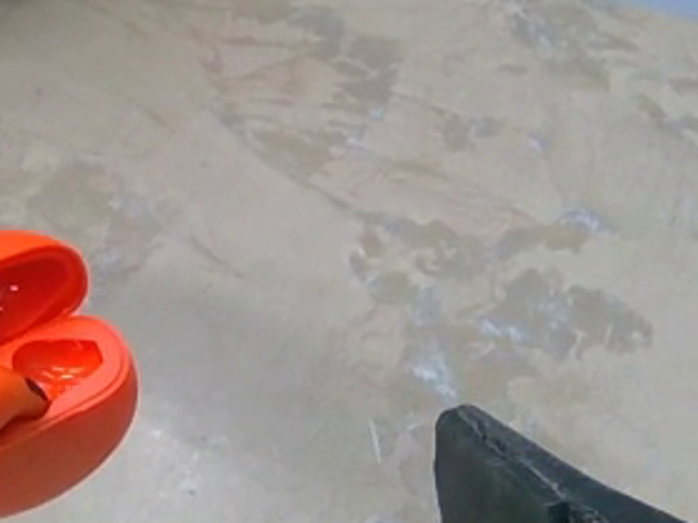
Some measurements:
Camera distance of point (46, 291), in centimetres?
17.9cm

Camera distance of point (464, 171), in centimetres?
47.0cm

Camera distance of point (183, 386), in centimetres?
40.4cm

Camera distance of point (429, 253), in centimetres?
44.3cm

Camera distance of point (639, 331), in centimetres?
42.0cm

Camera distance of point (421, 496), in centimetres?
37.7cm

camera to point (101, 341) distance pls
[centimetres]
17.6cm

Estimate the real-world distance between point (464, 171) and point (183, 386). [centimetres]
16.6cm

